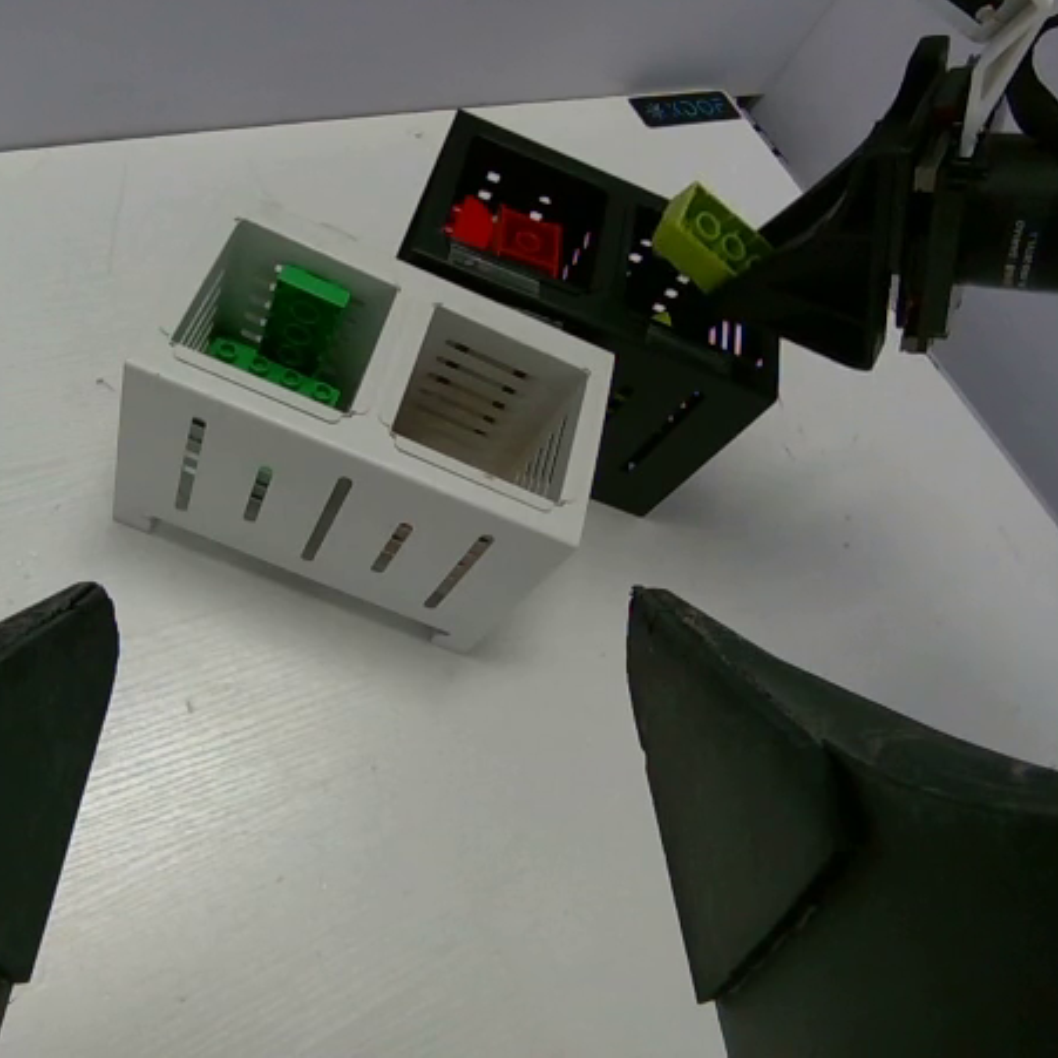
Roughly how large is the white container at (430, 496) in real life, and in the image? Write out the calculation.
Real size ≈ 18.3 cm
Opposite edges: (145, 346), (583, 513)
Size in the image = √((583 − 145)² + (513 − 346)²) = 469 px
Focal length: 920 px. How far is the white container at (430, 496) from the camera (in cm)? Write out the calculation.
Distance = focal length × real size ÷ size in the image = 920 × 18.3 ÷ 469 = 35.9 cm
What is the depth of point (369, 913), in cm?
40.1
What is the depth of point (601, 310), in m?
0.43
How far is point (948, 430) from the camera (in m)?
0.67
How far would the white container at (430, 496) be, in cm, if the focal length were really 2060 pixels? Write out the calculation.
Distance = focal length × real size ÷ size in the image = 2060 × 18.3 ÷ 469 = 80.4 cm
